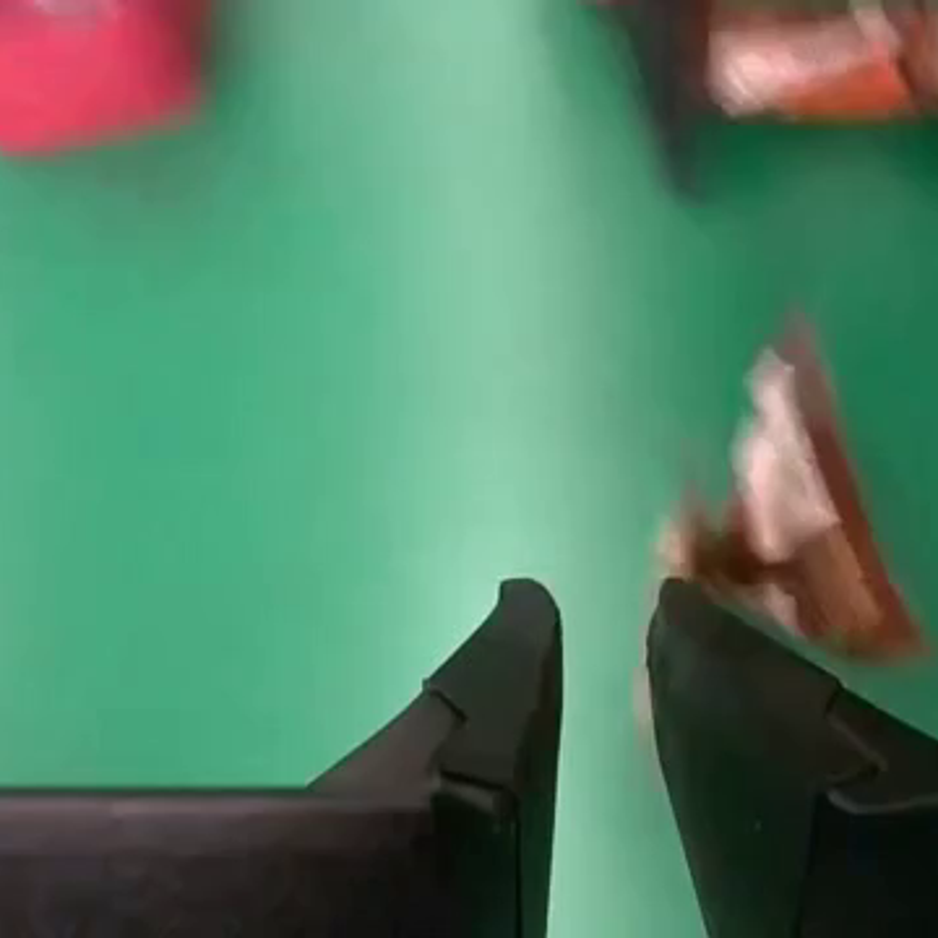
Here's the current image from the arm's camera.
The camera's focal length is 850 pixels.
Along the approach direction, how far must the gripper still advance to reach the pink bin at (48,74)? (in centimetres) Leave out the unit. 29.3
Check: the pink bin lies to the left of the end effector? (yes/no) Yes
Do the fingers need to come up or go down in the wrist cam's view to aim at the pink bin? up
